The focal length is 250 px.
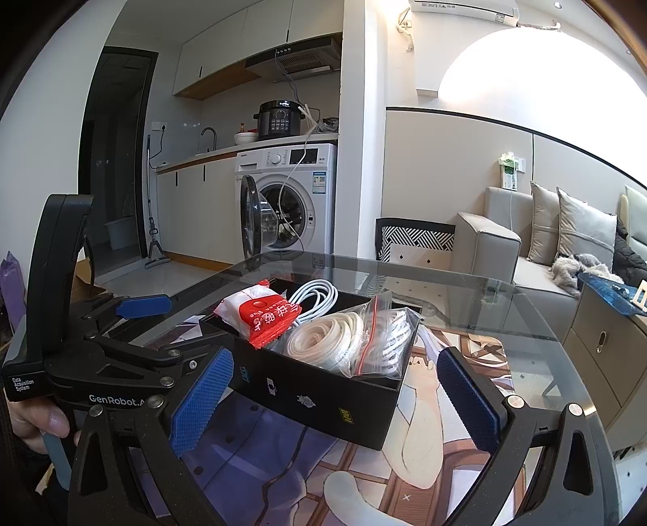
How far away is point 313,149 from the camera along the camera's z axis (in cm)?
110.0

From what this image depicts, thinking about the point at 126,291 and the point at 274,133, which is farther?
the point at 126,291

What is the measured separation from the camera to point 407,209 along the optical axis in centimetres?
158.9

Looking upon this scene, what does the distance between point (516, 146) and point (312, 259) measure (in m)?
1.572

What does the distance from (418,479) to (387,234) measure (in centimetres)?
162.0

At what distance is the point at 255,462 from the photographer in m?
0.146

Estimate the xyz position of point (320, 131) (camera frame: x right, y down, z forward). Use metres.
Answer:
(-0.086, -0.824, 1.196)

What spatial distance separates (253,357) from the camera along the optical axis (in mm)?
174

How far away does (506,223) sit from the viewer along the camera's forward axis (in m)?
1.219

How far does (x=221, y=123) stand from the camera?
6.081 ft

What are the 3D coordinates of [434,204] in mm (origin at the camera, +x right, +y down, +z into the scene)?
(651, -498, 1499)

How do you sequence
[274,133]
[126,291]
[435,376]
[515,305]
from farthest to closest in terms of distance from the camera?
[126,291], [274,133], [515,305], [435,376]

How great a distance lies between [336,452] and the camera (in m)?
0.161

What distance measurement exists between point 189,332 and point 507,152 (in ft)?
5.991

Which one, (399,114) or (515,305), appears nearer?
(515,305)

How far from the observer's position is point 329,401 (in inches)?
6.20

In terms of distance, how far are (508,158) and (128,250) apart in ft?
11.790
